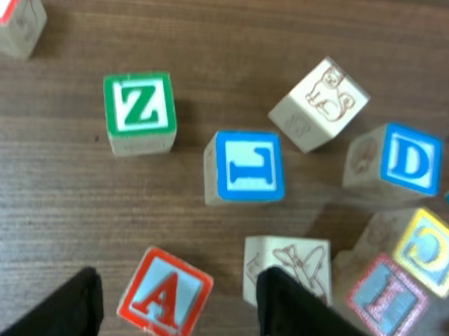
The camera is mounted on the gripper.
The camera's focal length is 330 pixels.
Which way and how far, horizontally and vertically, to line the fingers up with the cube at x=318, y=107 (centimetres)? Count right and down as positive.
[6.4, -2.9]
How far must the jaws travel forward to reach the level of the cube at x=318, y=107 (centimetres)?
8.3
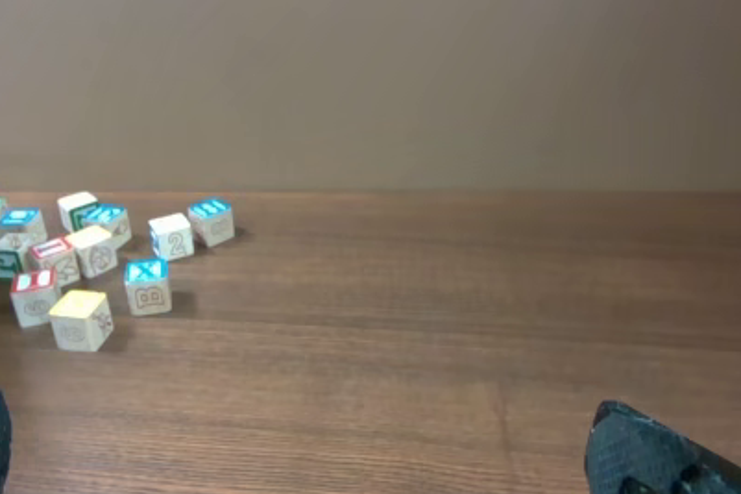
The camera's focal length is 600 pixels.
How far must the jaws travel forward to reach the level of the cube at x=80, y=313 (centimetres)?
26.3
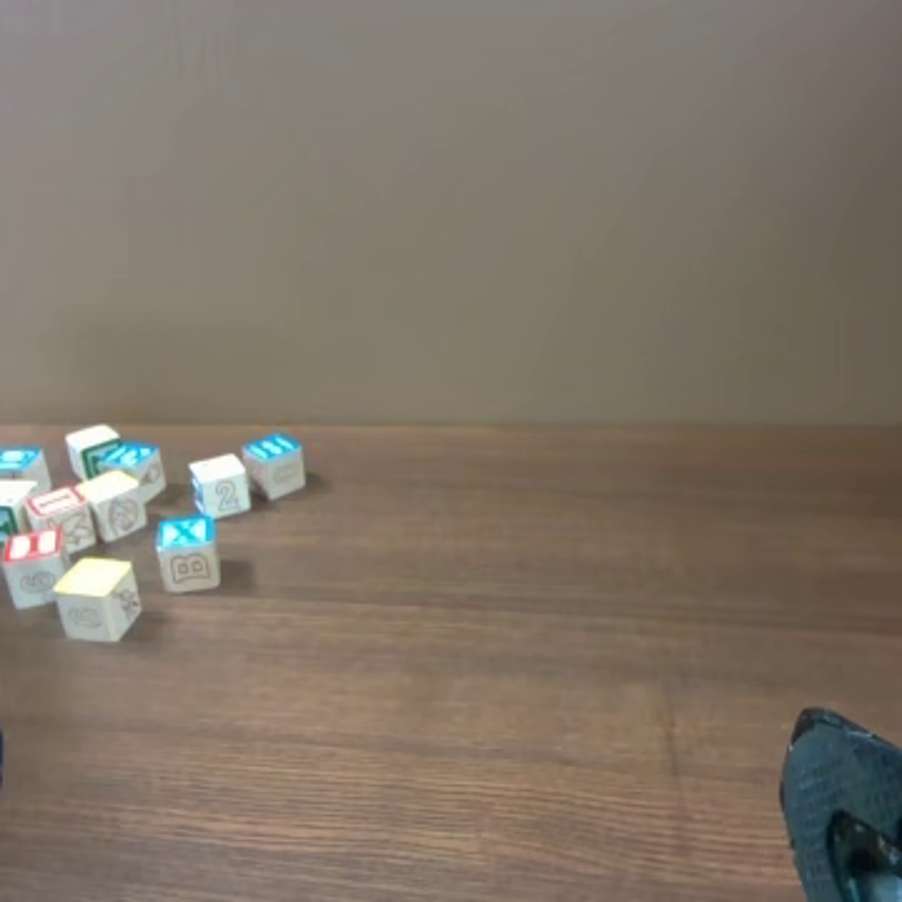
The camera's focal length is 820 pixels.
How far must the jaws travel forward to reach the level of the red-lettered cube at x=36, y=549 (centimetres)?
30.4
